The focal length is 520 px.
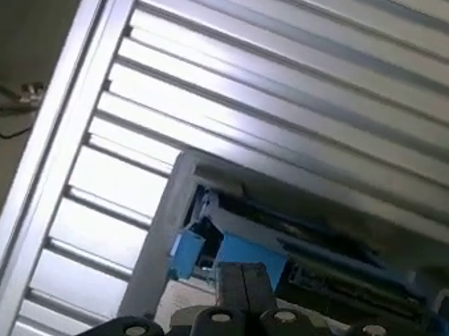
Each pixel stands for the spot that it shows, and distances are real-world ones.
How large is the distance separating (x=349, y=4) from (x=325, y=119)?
79 millimetres

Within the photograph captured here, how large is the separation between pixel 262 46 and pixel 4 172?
998 millimetres

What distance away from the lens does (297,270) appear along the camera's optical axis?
0.691 feet

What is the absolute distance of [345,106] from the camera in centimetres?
35.2

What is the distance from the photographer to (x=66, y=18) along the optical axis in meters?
1.12

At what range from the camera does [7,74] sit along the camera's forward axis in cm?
114.2

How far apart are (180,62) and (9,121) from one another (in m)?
0.95

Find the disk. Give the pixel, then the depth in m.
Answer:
(335,261), 0.243 m

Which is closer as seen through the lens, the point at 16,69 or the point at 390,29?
the point at 390,29

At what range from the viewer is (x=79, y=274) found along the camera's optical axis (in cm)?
36.9

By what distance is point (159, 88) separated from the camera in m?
0.35

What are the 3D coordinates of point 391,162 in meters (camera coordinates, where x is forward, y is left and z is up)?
(0.358, -0.112, 0.005)

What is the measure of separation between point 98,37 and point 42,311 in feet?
0.65

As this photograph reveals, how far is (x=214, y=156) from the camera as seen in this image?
1.165 ft

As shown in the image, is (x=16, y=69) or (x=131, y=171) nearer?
(x=131, y=171)

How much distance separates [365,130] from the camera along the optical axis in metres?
0.35

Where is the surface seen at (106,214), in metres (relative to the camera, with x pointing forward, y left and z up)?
(0.364, 0.082, -0.032)
